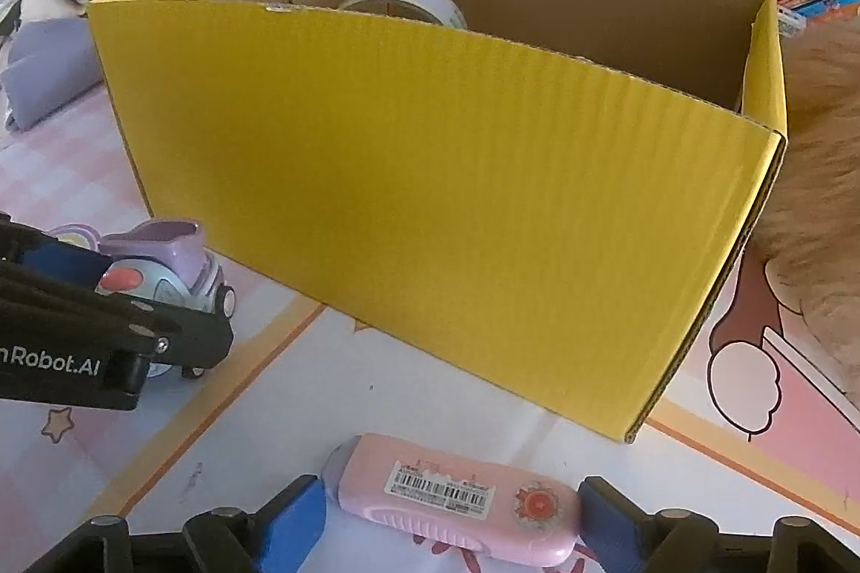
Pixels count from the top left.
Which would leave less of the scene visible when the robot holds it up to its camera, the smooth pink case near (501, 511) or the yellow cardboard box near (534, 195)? The yellow cardboard box
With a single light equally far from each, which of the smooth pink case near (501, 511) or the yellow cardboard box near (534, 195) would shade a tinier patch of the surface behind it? The smooth pink case
